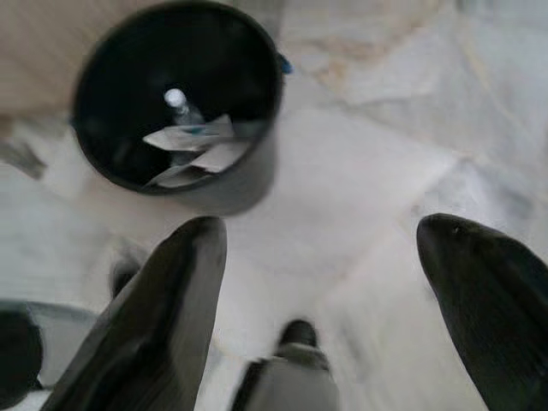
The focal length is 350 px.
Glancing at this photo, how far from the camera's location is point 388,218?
68.5cm

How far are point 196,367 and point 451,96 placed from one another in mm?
792

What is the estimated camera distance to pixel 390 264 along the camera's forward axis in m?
0.668

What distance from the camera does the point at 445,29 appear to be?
74.1 centimetres

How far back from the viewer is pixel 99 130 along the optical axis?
521mm

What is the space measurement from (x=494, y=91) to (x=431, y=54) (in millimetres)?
148

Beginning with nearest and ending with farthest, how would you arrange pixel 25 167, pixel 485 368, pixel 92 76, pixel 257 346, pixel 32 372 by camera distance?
pixel 485 368 < pixel 32 372 < pixel 92 76 < pixel 257 346 < pixel 25 167

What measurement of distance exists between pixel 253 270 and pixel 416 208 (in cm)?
34.4

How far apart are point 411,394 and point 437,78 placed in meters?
0.623

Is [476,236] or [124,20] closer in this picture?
[476,236]

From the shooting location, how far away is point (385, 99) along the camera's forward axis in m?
0.726

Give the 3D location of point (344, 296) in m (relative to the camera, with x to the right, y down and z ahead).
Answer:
(0.139, 0.185, 0.661)

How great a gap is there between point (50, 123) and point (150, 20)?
45.7cm

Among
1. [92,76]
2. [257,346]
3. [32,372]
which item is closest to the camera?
[32,372]

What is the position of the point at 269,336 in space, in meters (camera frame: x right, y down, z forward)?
(-0.005, 0.260, 0.658)

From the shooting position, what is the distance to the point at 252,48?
1.654 ft

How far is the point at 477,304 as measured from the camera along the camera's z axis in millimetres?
72

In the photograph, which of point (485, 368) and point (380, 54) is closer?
point (485, 368)

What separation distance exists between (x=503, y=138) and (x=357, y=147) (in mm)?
293

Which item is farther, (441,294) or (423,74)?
(423,74)

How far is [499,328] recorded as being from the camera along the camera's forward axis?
0.214 feet

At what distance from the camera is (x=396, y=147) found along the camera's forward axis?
709mm

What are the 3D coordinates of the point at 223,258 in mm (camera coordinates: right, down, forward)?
(-14, 17, 101)
